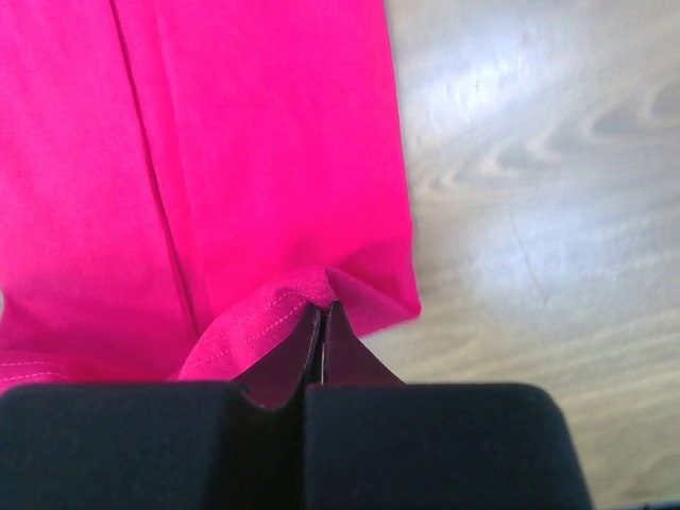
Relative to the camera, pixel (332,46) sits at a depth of 0.184 m.
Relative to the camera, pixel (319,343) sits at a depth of 0.109 m.
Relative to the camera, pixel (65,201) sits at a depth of 0.219 m.
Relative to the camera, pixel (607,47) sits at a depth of 0.171 m.
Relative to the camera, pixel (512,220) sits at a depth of 0.191 m.
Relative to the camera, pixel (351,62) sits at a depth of 0.185 m.
